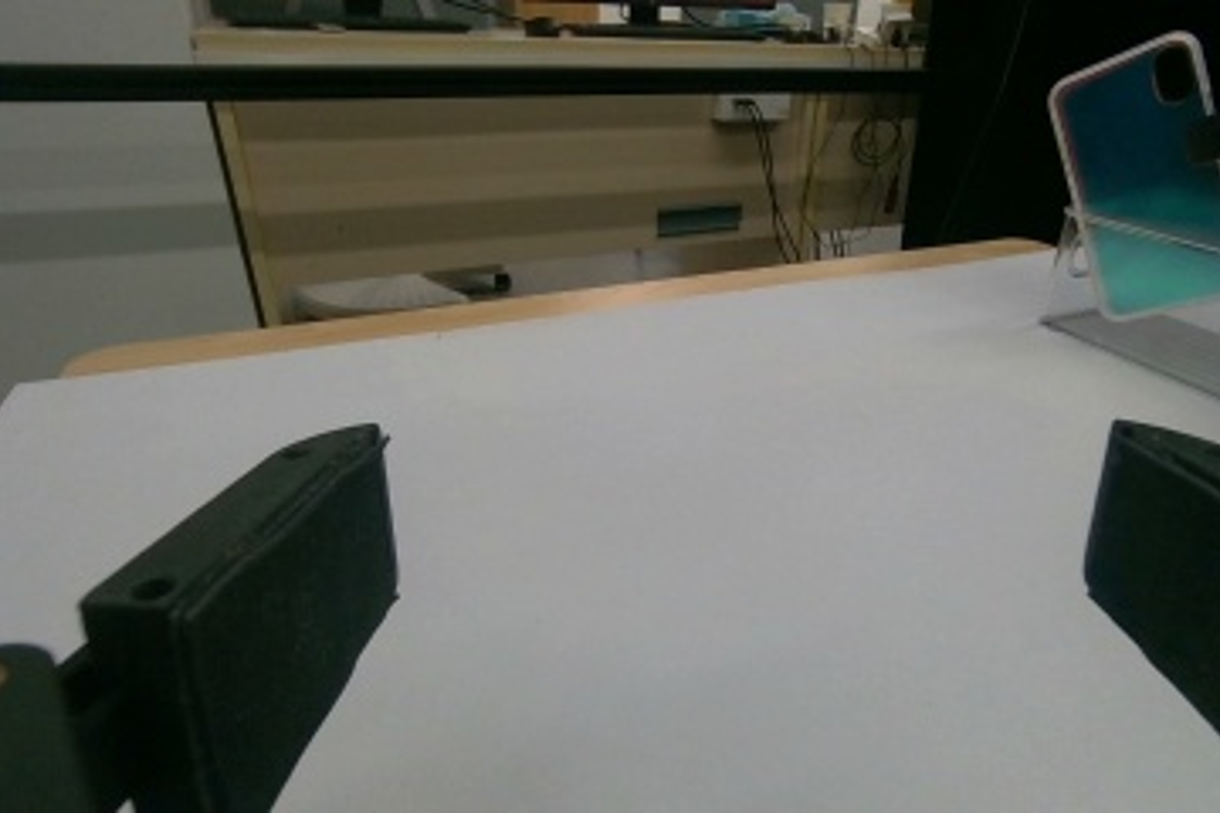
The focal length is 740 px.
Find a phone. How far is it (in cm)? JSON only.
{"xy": [1153, 201], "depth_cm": 40.4}
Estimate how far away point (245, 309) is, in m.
1.291
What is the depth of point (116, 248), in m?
1.159
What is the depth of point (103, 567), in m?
0.241
